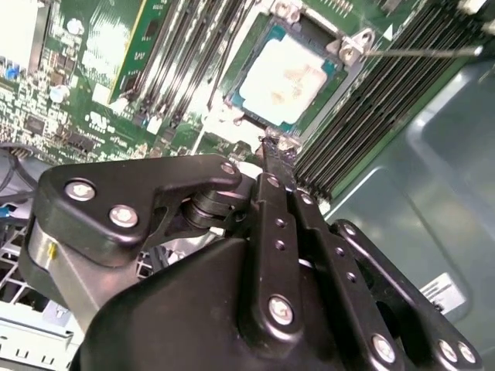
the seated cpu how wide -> 4.8cm
